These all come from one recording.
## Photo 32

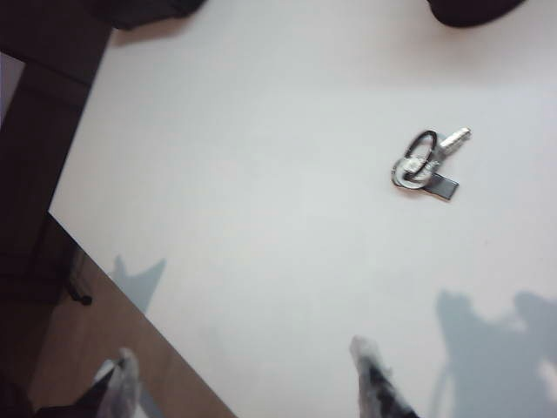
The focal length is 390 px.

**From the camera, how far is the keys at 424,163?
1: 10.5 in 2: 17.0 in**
1

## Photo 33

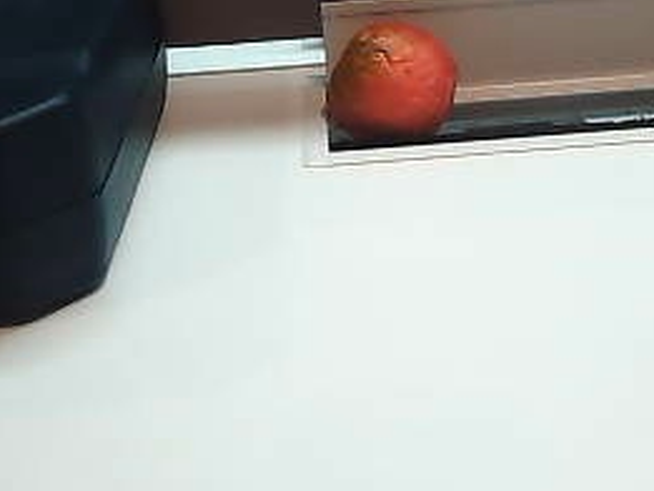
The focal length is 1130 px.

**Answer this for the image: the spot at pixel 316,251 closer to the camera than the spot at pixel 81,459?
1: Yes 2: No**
2

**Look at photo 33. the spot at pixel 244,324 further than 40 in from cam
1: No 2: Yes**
1

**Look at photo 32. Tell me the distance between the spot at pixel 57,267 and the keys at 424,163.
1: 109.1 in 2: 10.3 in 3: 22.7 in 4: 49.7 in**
1

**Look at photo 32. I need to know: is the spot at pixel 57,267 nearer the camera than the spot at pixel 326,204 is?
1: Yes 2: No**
2

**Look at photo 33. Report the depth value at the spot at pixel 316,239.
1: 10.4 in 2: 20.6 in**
2

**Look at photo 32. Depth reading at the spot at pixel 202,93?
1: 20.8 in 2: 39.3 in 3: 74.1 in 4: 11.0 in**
1

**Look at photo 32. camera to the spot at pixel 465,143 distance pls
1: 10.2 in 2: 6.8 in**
1

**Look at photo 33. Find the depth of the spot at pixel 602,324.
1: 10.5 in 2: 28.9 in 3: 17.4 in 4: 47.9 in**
3

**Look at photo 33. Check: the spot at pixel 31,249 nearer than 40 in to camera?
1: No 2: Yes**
2

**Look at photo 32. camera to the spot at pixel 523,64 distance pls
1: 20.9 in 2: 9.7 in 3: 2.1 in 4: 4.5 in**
2

